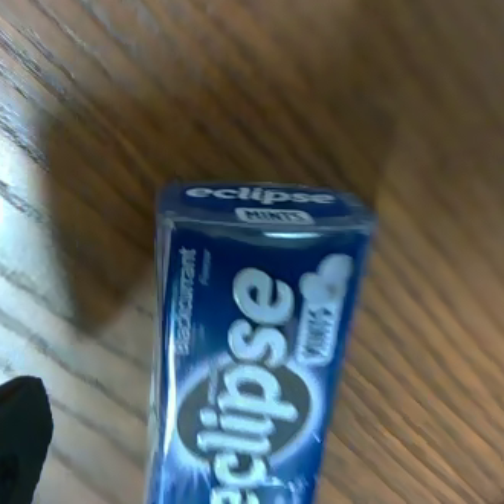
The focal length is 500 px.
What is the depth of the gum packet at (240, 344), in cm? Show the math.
True span ~ 3.5 cm
Endpoints: (156, 341), (344, 349)
Span in pixels = sqrt((344 - 156)**2 + (349 - 341)**2) = 188 px
Distance from the camera = focal length * true span / span in pixels = 500 * 3.5 / 188 = 9.3 cm
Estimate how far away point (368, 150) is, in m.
0.106
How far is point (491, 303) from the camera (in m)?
0.129
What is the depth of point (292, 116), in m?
0.100
